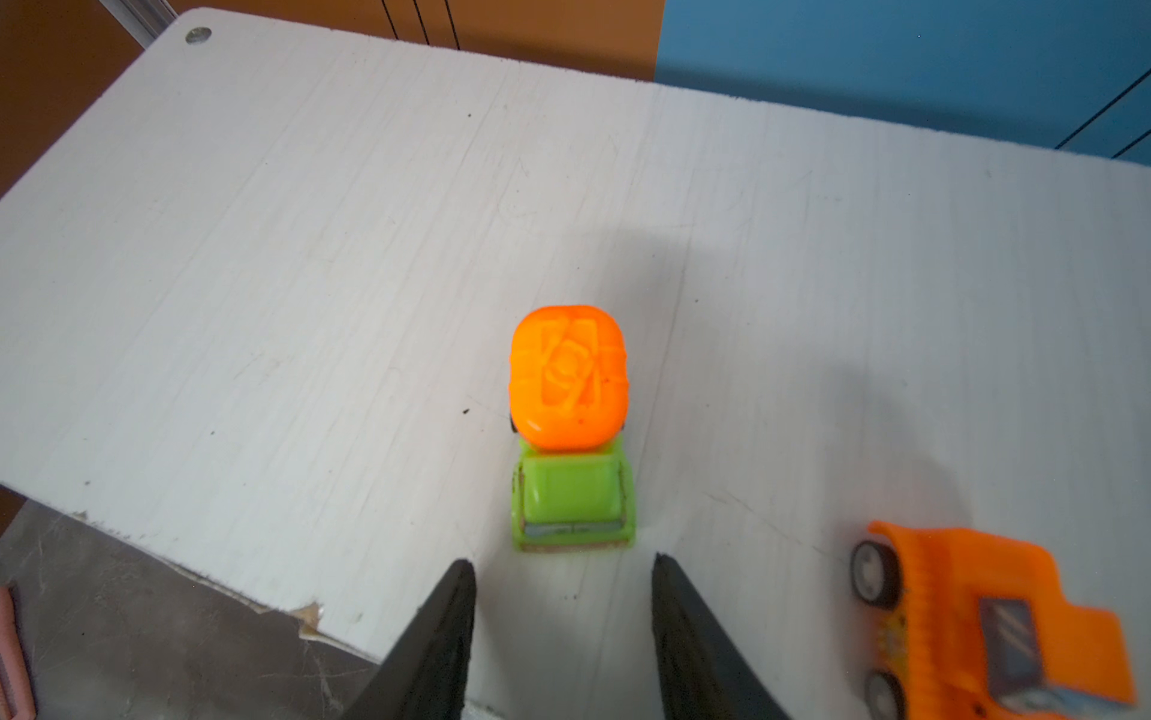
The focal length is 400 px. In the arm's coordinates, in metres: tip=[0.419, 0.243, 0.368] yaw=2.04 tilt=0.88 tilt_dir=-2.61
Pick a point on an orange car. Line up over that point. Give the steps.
Orange car: at (989, 648)
Going straight down, the gripper lands at: (559, 576)
Gap right in the image ≈ 0.076 m
Gap up in the image ≈ -0.008 m
Image right, in the arm's axes = (cos(yaw), sin(yaw)) = (cos(2.04), sin(2.04)) = (-0.452, 0.892)
Image up, in the arm's axes = (-sin(yaw), cos(yaw)) = (-0.892, -0.452)
Move = gap right * image right + gap up * image up = 0.076 * (-0.452, 0.892) + (-0.008) * (-0.892, -0.452) = (-0.027, 0.071) m
Goal = tip + move = (0.419, 0.243) + (-0.027, 0.071) = (0.392, 0.314) m
Distance to move = sqrt((-0.027)^2 + 0.071^2) = 0.076 m
Lined up to begin with (within 0.02 m)? 0.076 >= 0.02, so no
